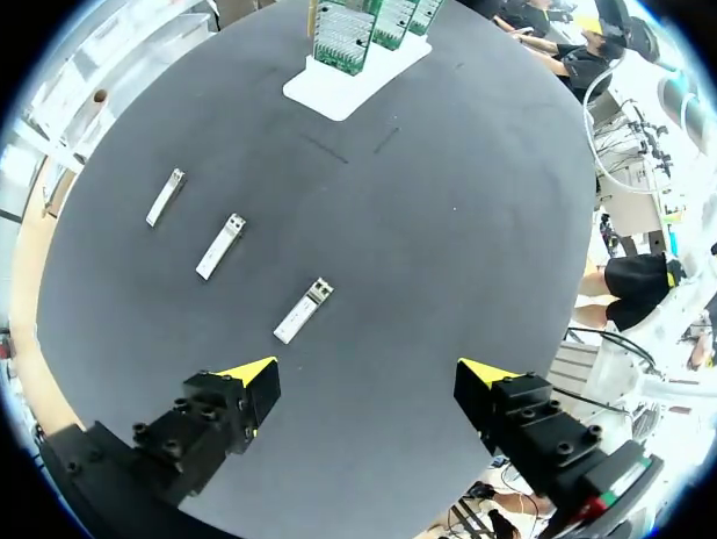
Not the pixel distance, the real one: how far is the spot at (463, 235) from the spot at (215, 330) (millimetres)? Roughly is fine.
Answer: 237 mm.
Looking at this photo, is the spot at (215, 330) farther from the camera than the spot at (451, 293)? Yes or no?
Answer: No.
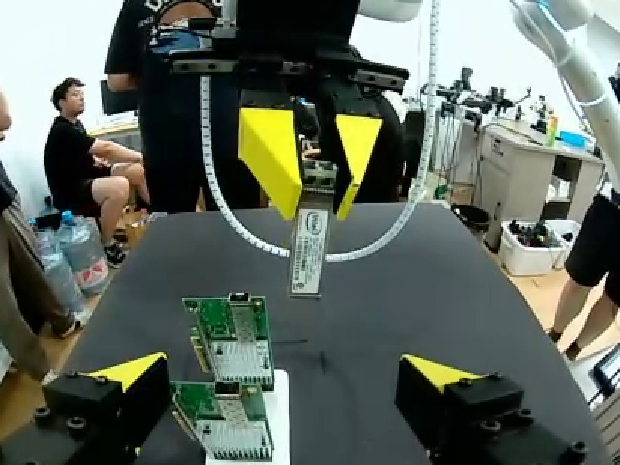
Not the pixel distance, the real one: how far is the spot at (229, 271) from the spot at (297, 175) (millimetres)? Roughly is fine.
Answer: 424 mm.
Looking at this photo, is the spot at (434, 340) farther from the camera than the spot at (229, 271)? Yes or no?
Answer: No.
